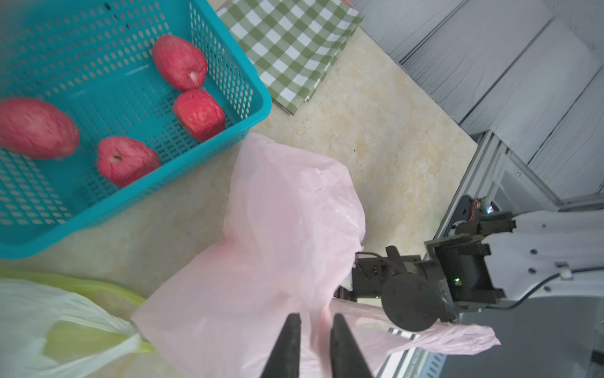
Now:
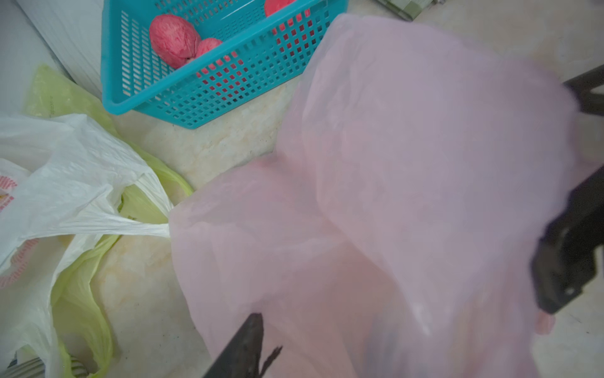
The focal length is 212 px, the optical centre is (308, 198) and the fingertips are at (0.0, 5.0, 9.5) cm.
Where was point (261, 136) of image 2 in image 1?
[194, 216]
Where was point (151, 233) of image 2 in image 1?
[114, 358]
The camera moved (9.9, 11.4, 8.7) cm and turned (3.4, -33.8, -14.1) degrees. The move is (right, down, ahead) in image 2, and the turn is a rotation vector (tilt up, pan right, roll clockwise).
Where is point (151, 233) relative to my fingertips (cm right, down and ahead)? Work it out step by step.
In image 1: (114, 358)
Lens distortion: small
With the camera's turn undone = (114, 358) rotated by (-3.4, 33.8, 14.1) degrees = (249, 302)
Shift in x = 249 - 151 = 98 px
Pixels from centre = 249 - 308 = -59 px
Depth = (focal length * move right - pixels from centre * move ahead) / shift = (212 * 9.9 - (-59) * 8.7) / 98 = (2098.8 - (-513.3)) / 98 = 2612.1 / 98 = 26.7 cm
Right of the camera: about -19.9 cm
Down from the camera: about 4.1 cm
From the fingertips = (right, down, depth) - fingertips = (-19.9, 4.1, 26.7) - (0.0, 5.0, 9.5) = (-19.9, -0.9, 17.2) cm
Is that point where the fingertips would close? no
